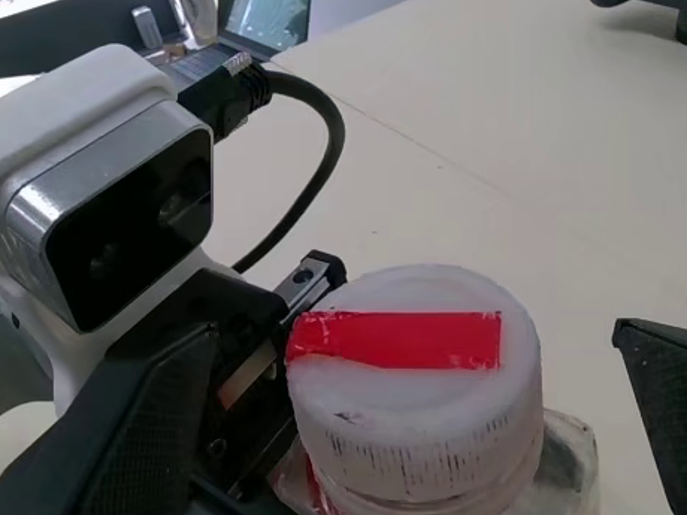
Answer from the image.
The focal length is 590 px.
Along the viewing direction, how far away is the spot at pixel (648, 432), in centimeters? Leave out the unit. 8.9
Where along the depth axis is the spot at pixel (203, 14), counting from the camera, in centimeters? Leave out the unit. 115.9
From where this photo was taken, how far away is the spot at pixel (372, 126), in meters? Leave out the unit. 0.537
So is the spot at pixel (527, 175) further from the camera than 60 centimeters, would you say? no
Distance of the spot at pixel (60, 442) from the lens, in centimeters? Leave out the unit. 6.3
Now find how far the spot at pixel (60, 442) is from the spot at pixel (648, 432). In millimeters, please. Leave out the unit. 83
